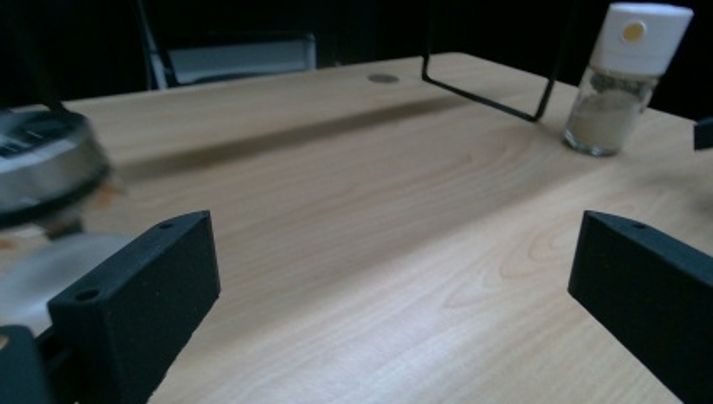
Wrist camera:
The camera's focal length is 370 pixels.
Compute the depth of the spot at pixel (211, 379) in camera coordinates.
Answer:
About 134 millimeters.
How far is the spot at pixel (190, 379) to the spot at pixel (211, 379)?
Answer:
roughly 7 millimeters
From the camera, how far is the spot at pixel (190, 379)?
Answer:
Roughly 134 millimeters.
